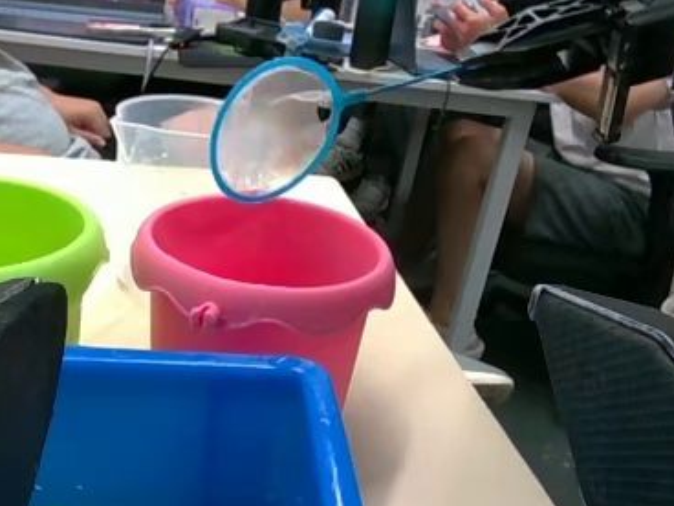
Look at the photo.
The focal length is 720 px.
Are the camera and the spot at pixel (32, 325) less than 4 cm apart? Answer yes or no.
no

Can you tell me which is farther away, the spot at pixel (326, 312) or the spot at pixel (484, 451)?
the spot at pixel (484, 451)

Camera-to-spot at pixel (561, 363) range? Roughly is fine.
10 cm

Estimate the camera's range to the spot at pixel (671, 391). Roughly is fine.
7 cm

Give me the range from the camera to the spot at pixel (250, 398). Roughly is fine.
26 cm

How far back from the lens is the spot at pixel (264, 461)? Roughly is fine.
26 cm

